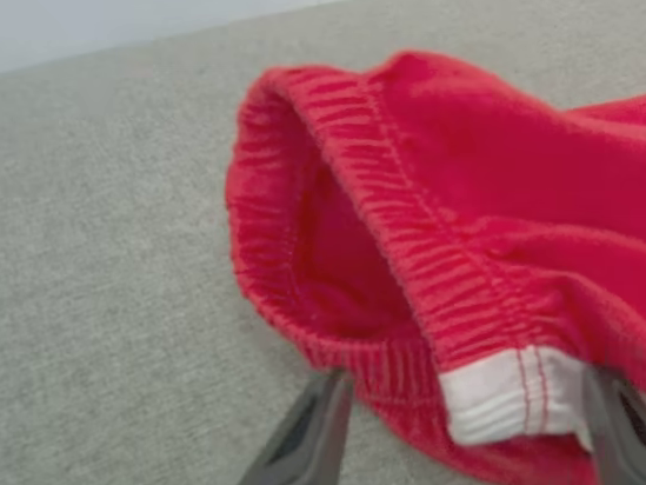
**Question:** The point at x=185, y=359 is how far from the camera?
**Answer:** about 14.4 centimeters

**Question:** How far is the point at x=470, y=462 from the point at x=18, y=433?
**Answer:** about 9.9 centimeters

**Question:** Tell me the distance between the camera and the point at x=247, y=210.
**Answer:** about 13.2 centimeters

